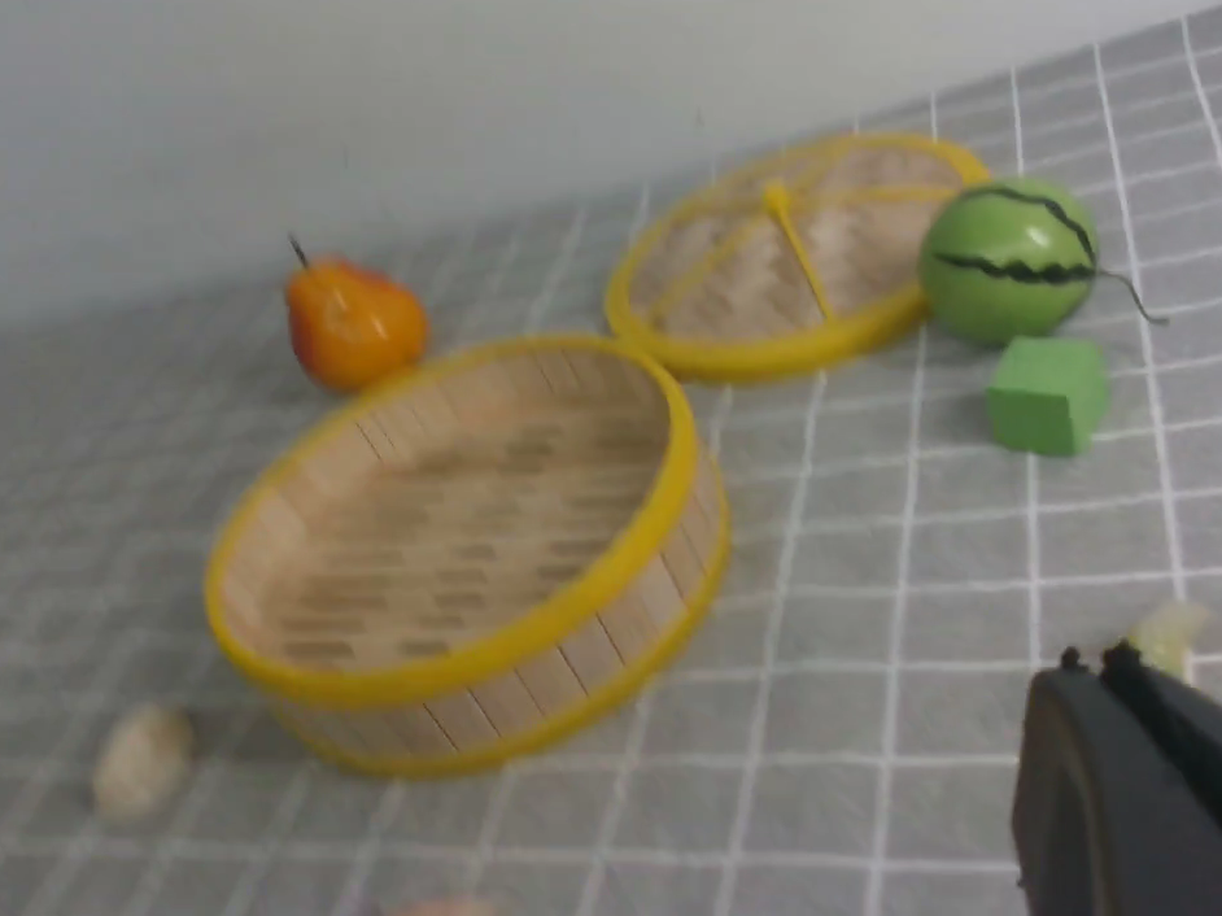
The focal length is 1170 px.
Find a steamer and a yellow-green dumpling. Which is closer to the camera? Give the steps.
Steamer: pixel (611, 645), depth ≈ 44.8 cm
Yellow-green dumpling: pixel (1172, 628), depth ≈ 40.3 cm
Comparison: 40.3 < 44.8
Closer to the camera: yellow-green dumpling
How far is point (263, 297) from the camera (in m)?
0.885
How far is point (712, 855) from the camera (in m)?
0.403
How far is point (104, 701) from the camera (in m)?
0.579
